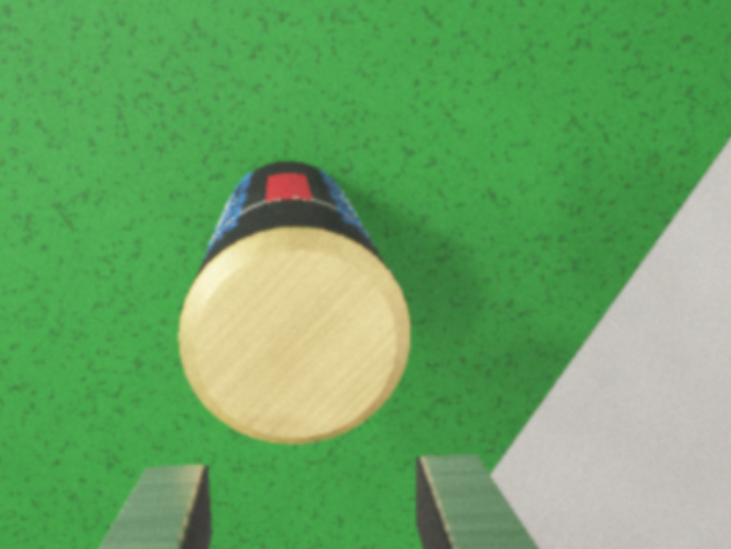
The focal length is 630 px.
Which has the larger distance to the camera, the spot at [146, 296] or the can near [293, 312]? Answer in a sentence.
Seen from the camera, of the spot at [146, 296] and the can near [293, 312] the further one is the spot at [146, 296].
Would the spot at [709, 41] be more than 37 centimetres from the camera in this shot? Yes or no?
No.
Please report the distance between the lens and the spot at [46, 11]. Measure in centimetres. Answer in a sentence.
The camera is separated from the spot at [46, 11] by 23.1 centimetres.
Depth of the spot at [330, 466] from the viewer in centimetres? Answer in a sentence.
The distance from the camera to the spot at [330, 466] is 30.6 centimetres.
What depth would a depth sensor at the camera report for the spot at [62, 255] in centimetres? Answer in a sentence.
As far as I can tell, the spot at [62, 255] is 26.0 centimetres from the camera.
